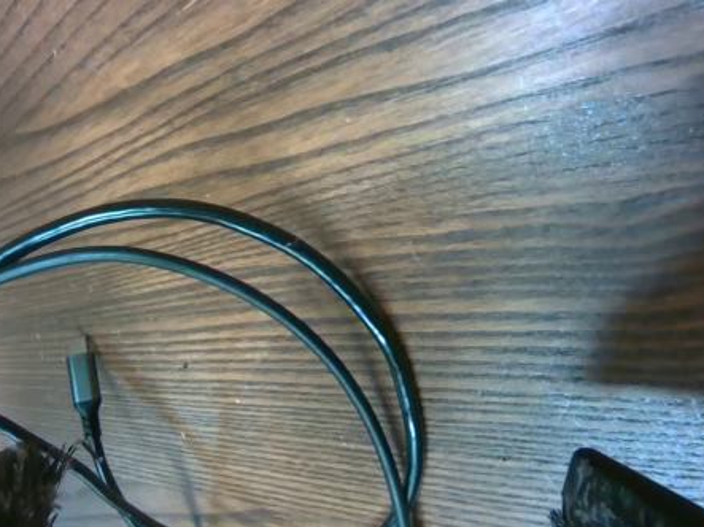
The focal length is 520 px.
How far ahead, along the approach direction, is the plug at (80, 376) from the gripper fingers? Estimated 4.6 inches.
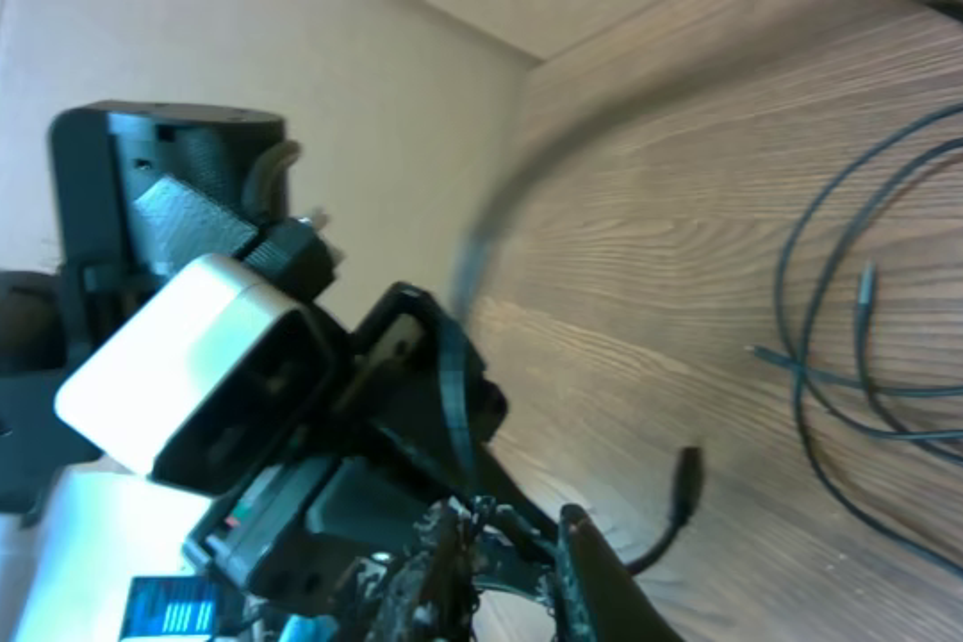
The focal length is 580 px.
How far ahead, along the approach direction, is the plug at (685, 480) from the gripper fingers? Estimated 11.7 inches.
